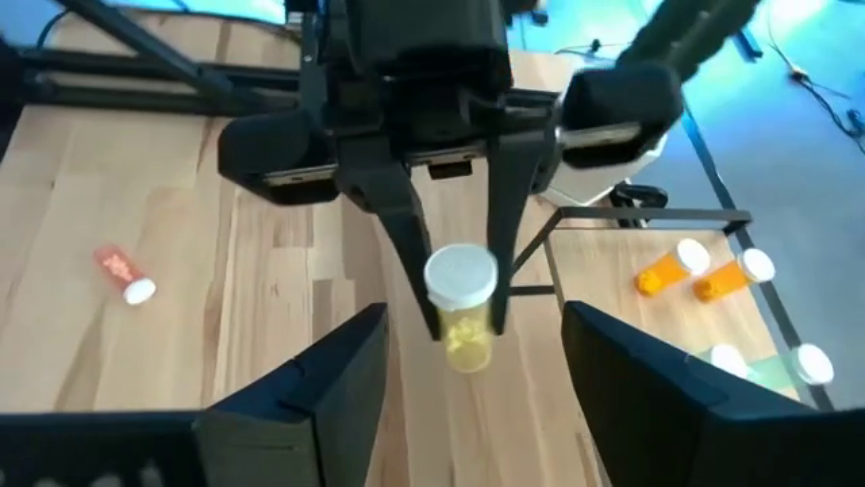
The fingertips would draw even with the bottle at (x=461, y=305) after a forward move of 46 millimeters.
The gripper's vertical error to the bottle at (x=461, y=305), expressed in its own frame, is 21 millimeters down.
